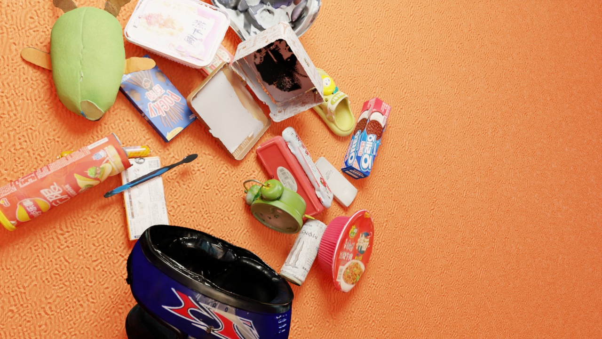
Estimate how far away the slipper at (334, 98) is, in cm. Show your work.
Edge pixels: (316, 68), (347, 135)
True size across the line of sight ≈ 17.9 cm
Apparent size = sqrt((347 - 316)^2 + (135 - 68)^2) = 74 px
Focal length ≈ 430 px
Distance from the camera = focal length * true size / apparent size = 430 * 17.9 / 74 = 104.0 cm
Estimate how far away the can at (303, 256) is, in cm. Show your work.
Edge pixels: (319, 220), (289, 281)
True size across the line of sight ≈ 15.3 cm
Apparent size = sqrt((319 - 289)^2 + (281 - 220)^2) = 68 px
Distance from the camera = focal length * true size / apparent size = 430 * 15.3 / 68 = 96.8 cm
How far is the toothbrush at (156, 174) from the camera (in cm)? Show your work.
Edge pixels: (103, 196), (197, 154)
True size across the line of sight ≈ 19.5 cm
Apparent size = sqrt((197 - 103)^2 + (196 - 154)^2) = 103 px
Distance from the camera = focal length * true size / apparent size = 430 * 19.5 / 103 = 81.4 cm
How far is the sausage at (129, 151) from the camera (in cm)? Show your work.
Edge pixels: (57, 156), (151, 151)
True size across the line of sight ≈ 17.4 cm
Apparent size = sqrt((151 - 57)^2 + (156 - 151)^2) = 94 px
Distance from the camera = focal length * true size / apparent size = 430 * 17.4 / 94 = 79.6 cm
